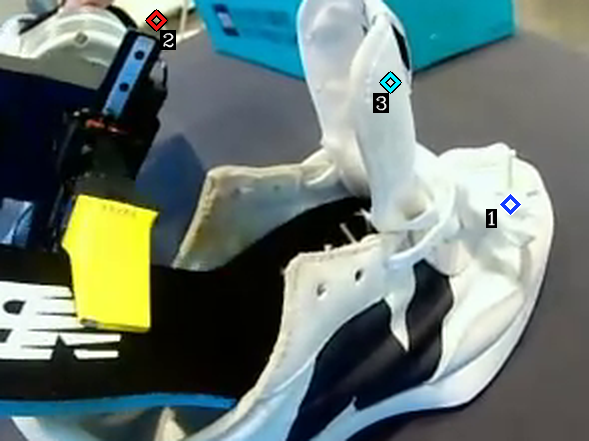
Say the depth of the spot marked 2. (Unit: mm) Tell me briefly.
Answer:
2508 mm from the camera.
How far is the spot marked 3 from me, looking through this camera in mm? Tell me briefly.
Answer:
107 mm.
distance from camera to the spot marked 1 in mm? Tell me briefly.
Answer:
Looks like 171 mm.
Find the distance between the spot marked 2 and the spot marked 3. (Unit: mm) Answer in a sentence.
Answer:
The distance is about 2895 mm.
